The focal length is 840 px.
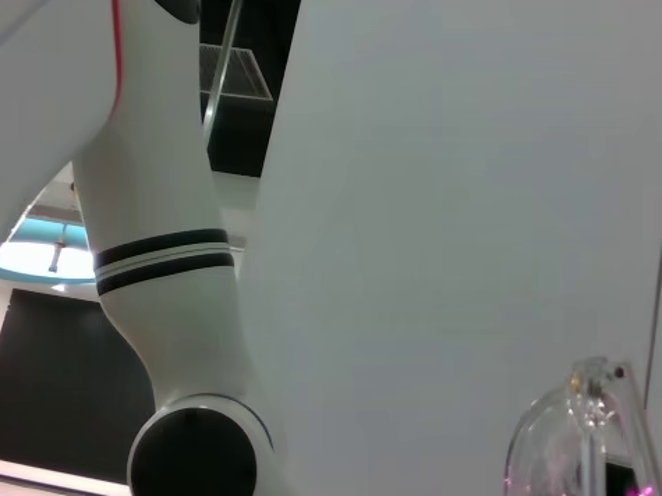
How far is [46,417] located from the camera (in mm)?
5126

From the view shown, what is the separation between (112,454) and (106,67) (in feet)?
16.135

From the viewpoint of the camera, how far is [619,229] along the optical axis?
77.7cm

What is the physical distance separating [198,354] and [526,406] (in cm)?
41.4

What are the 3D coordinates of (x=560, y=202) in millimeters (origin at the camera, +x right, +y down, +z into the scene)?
(218, -43, 795)

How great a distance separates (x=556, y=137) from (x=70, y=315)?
481.1 cm

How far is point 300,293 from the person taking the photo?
0.819m

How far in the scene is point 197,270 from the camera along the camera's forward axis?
16.85 inches

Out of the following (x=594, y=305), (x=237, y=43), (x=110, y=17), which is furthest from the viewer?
(x=237, y=43)

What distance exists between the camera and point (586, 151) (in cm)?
80.4

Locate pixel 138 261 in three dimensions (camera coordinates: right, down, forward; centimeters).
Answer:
(-9.5, 0.7, 42.4)

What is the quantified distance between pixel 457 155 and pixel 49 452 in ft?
15.696

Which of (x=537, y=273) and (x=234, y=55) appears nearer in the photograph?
(x=537, y=273)

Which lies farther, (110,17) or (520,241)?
(520,241)

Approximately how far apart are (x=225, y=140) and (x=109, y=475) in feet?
7.187

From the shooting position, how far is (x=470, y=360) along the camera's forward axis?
771 mm

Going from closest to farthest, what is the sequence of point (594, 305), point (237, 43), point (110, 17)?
point (110, 17) < point (594, 305) < point (237, 43)

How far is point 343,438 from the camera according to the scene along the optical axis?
2.553 ft

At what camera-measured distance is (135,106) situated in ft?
1.363

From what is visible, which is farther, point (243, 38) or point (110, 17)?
point (243, 38)

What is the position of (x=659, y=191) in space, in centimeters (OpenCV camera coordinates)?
(30.6, -5.3, 78.0)

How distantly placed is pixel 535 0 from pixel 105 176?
1.918ft

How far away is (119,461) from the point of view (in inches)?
195.09
